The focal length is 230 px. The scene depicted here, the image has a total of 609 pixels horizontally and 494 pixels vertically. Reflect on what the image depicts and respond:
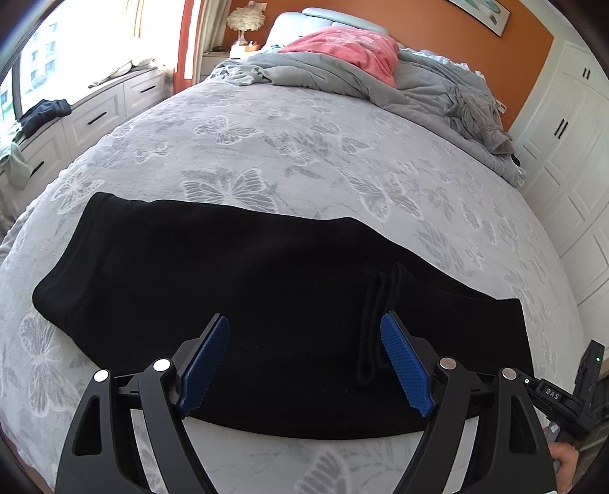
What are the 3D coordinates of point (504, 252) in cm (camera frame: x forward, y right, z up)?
(41.5, 47.3, 0.7)

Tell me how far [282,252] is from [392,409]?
0.577 feet

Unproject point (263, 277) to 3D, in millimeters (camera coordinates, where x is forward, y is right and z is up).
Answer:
(201, -36, -19)

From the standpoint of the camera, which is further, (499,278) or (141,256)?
(499,278)

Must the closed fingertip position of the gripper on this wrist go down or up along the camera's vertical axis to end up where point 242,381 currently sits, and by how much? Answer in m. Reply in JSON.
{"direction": "down", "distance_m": 0.057}

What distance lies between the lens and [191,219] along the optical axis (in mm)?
214

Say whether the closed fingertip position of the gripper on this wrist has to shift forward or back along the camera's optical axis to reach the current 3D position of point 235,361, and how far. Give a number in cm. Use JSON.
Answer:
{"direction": "forward", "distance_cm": 2.7}

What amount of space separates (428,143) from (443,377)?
87.6 centimetres

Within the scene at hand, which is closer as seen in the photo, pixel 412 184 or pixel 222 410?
pixel 222 410

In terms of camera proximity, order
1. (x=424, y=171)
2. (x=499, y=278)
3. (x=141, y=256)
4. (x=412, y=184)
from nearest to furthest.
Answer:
(x=141, y=256) → (x=499, y=278) → (x=412, y=184) → (x=424, y=171)

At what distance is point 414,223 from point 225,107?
0.488 m

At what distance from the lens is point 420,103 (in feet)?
3.048

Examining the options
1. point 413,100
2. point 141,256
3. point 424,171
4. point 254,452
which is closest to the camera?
point 254,452

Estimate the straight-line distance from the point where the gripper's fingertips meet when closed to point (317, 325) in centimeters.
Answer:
6.3

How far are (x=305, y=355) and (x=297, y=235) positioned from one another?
4.56 inches

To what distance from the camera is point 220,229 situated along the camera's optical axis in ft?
0.720

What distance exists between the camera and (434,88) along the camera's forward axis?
3.073 feet

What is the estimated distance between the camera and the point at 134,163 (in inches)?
10.98

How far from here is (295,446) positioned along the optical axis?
14.5 cm

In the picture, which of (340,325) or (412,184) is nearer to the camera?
(340,325)

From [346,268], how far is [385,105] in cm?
90.9

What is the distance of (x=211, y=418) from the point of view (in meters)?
0.137

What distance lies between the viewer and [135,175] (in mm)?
266

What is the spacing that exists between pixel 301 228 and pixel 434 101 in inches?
51.83

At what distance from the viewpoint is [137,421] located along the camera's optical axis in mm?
118

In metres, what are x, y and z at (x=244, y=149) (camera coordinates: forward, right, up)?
(0.358, -0.103, 0.177)

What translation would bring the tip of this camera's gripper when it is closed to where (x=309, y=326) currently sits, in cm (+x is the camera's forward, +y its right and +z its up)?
(5.6, 0.3, -2.3)
